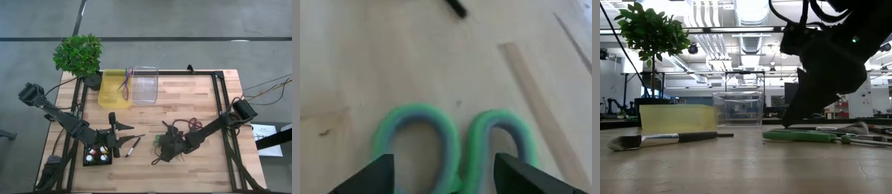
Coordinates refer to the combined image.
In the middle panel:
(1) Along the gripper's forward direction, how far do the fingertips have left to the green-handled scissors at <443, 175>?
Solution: 14 millimeters
